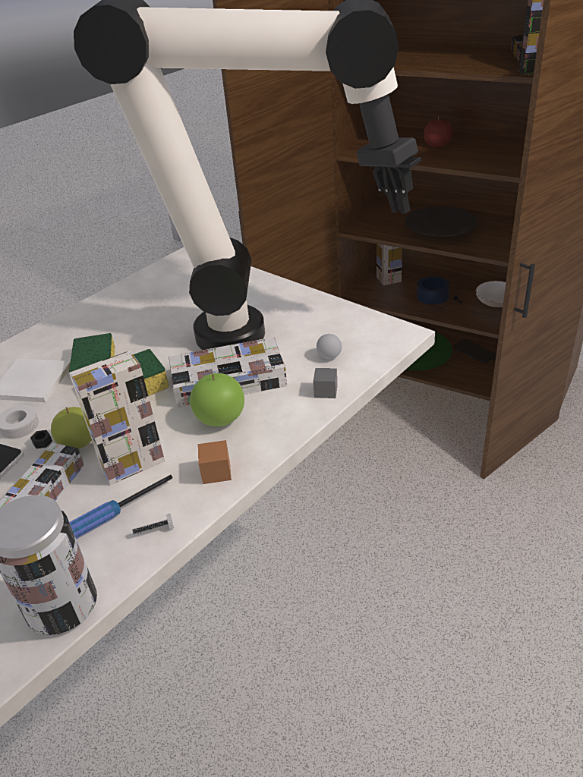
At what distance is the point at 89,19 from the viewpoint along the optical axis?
2.885 feet

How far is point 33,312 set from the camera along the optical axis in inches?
115.79

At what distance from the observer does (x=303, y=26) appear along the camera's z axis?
2.984ft

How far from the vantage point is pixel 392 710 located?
58.07 inches

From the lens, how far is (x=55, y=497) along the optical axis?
94.1cm

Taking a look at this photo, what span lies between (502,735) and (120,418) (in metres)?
1.071

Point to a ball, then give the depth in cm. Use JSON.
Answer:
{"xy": [329, 346], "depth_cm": 113.0}

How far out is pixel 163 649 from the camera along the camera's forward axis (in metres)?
1.631

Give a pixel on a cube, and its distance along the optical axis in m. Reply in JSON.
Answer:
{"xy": [325, 382], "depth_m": 1.058}

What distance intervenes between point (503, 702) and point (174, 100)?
5108 mm

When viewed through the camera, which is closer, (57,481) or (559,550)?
(57,481)

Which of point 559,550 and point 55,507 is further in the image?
point 559,550

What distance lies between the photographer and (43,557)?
70.0cm

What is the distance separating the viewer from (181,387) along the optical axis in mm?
1064

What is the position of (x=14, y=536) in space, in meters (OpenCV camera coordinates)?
(-0.282, 0.150, 0.699)

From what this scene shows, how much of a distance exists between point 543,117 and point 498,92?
0.692 meters

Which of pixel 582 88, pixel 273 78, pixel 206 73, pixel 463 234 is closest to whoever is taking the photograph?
pixel 582 88

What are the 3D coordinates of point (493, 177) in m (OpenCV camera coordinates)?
(0.538, -0.563, 1.833)

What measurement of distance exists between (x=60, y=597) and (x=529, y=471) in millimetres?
1569
